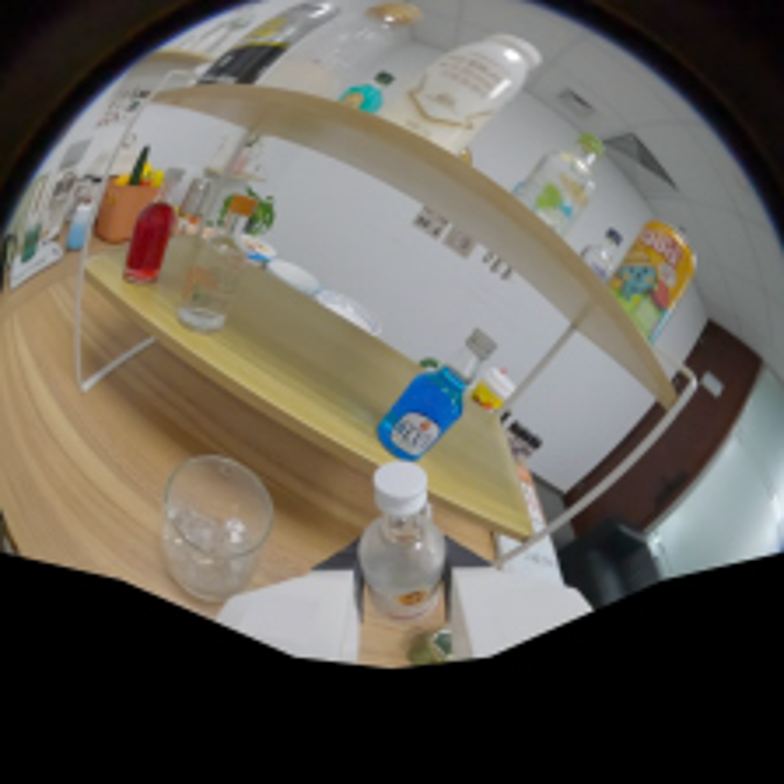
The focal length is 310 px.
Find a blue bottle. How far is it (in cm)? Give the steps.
Location: (432, 404)
Opposite edges: (393, 449), (487, 336)
Span in pixels = √((487 - 393)² + (449 - 336)²) = 147 px
Actual span ≈ 9.5 cm
Distance from the camera = focal length · actual span / span in pixels = 310 · 9.5 / 147 = 20.0 cm
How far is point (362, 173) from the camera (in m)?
1.54
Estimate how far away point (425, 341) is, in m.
2.07
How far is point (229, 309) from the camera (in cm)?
22.4
